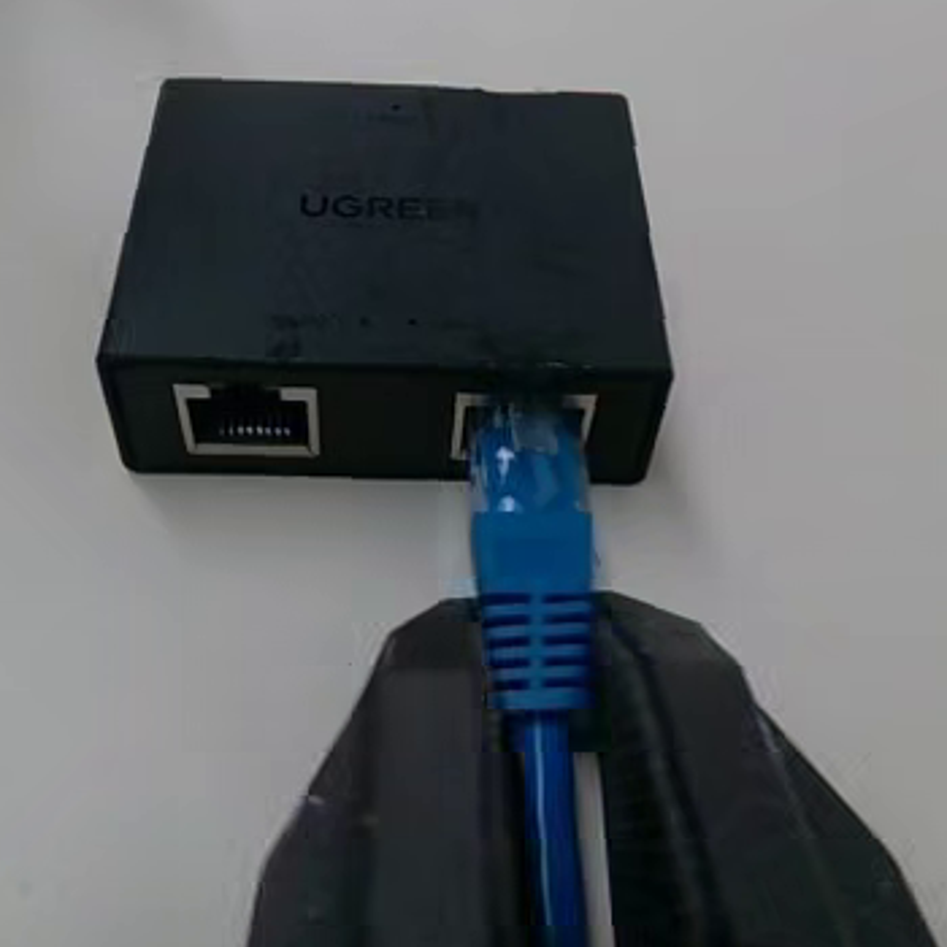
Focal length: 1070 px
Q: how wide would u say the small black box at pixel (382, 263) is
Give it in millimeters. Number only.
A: 54
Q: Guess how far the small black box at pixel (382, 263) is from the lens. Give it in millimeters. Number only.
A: 108
